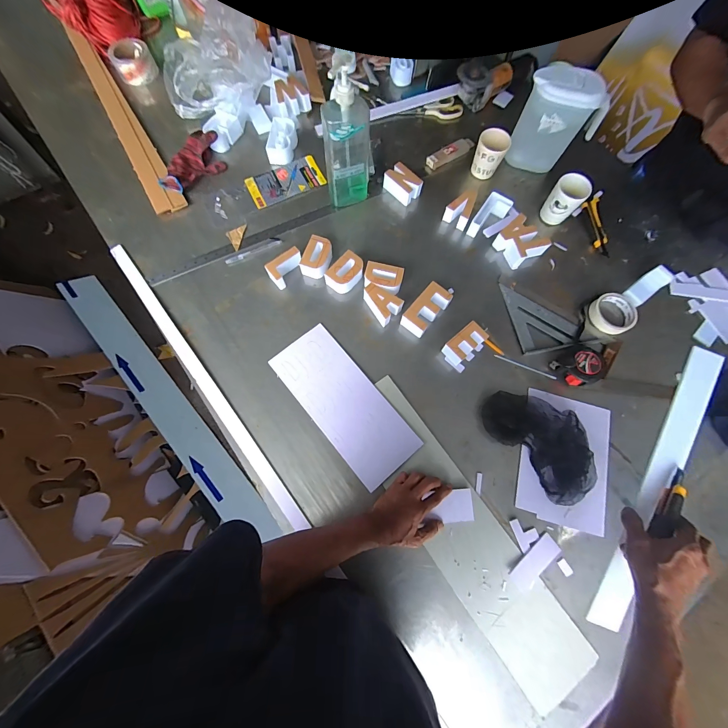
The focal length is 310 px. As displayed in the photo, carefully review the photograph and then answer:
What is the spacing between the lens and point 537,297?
2.399 ft

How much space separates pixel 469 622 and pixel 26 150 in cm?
264.6

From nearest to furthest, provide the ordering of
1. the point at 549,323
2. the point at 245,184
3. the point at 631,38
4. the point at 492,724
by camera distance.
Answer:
the point at 492,724 < the point at 549,323 < the point at 245,184 < the point at 631,38

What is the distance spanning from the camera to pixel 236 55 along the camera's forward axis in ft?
2.31

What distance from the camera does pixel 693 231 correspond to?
2.604 feet

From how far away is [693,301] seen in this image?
28.35 inches

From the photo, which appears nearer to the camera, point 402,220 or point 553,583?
point 553,583

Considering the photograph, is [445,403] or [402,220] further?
[402,220]

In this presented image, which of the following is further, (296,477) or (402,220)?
(402,220)

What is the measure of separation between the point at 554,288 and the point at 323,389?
0.59 meters

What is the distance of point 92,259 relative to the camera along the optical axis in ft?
5.30

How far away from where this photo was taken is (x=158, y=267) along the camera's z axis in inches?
27.82

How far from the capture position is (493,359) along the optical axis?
67.3cm

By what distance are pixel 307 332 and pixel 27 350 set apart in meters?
1.25

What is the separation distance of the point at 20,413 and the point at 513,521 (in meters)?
1.43

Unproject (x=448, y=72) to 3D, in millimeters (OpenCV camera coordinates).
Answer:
(233, -804, 853)

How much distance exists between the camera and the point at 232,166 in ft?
2.64

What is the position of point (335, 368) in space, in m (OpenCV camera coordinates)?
(-0.060, 0.010, 0.649)

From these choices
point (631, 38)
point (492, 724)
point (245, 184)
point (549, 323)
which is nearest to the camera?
point (492, 724)

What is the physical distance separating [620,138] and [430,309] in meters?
1.35

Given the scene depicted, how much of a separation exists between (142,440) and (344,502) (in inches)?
42.22

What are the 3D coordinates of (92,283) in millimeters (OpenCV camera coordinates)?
(-1304, -388, 1483)

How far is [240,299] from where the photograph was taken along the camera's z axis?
691 millimetres
